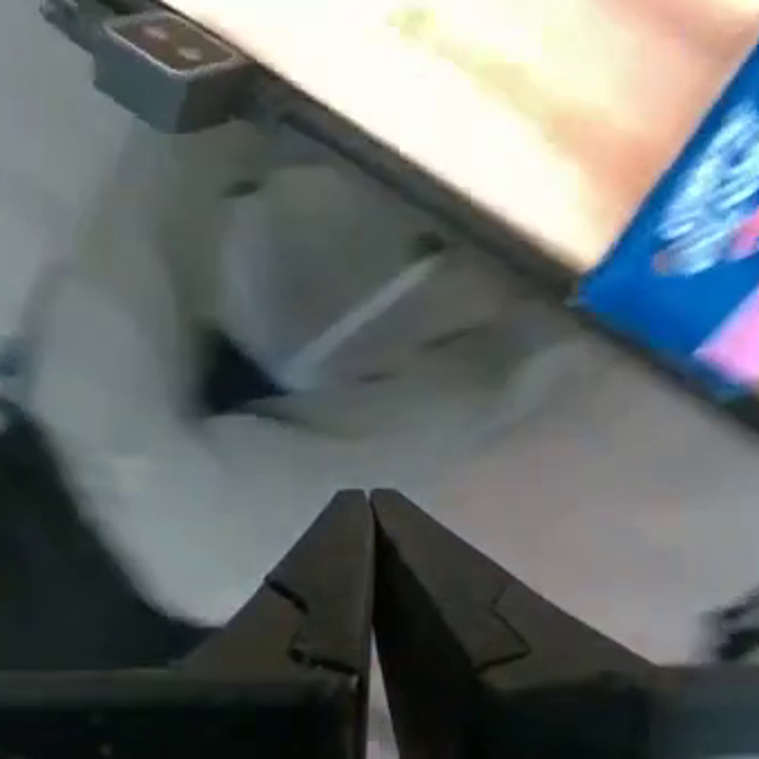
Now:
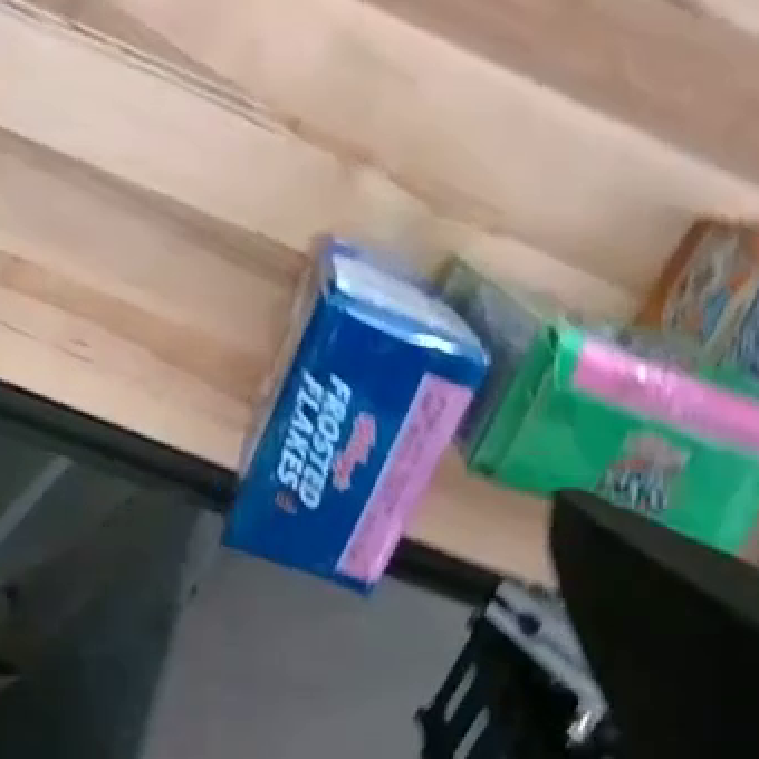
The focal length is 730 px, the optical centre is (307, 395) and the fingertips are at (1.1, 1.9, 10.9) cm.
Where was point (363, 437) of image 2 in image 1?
out of view
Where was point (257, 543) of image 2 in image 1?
[618, 302]
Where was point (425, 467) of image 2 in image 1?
out of view
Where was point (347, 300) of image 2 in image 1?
out of view
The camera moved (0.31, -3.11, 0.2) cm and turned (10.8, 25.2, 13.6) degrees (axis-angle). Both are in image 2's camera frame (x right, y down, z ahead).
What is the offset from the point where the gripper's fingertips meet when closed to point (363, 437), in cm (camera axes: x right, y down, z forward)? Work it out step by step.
Same point in image 1: out of view, so can't triangulate
Estimated depth ≈ 17.0 cm
Right of the camera = (x − centre x) × depth / focal length = (363 − 307) × 17.0 / 730 = 1.3 cm
Down from the camera = (y − centre y) × depth / focal length = (437 − 395) × 17.0 / 730 = 1.0 cm
Offset = (right, down, depth) − fingertips = (1.3, 1.0, 17.0) − (1.1, 1.9, 10.9) = (0.2, -0.9, 6.1) cm
Is that point where the fingertips would close? no
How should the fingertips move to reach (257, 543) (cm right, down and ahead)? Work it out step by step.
Same point in image 1: (618, 302)
Lens distortion: small
Without the rotation = (618, 302) rotated by (-10.8, -25.2, -13.6) degrees = (269, 415)
Shift in y = 415 − 543 = -128 px
Pixels from centre = 415 − 395 = 20 px
Depth = (focal length × move down − pixels from centre × move ahead) / shift = (730 × (-3.11) − 20 × 0.2) / (-128) = (-2270.3 − 4) / (-128) = -2274.3 / (-128) = 17.8 cm
Right of the camera = (x − centre x) × depth / focal length = (257 − 307) × 17.8 / 730 = -1.2 cm
Down from the camera = (y − centre y) × depth / focal length = (543 − 395) × 17.8 / 730 = 3.6 cm
Offset = (right, down, depth) − fingertips = (-1.2, 3.6, 17.8) − (1.1, 1.9, 10.9) = (-2.3, 1.7, 6.9) cm
Is that point where the fingertips would close? no
